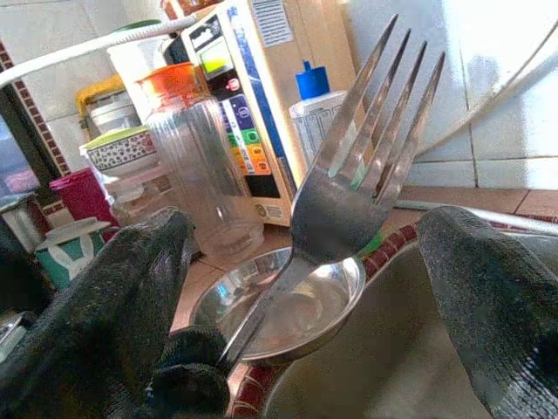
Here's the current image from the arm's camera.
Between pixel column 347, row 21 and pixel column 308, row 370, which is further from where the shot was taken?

Pixel column 347, row 21

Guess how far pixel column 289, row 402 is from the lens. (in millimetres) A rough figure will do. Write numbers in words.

Two hundred seventy-four millimetres

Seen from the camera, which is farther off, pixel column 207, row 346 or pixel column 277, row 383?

Pixel column 277, row 383

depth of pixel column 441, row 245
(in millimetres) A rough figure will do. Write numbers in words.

Eighty-seven millimetres

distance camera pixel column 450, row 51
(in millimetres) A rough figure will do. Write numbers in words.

Three hundred eighty-nine millimetres

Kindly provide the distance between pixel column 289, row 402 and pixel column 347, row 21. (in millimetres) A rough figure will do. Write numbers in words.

Four hundred forty-four millimetres

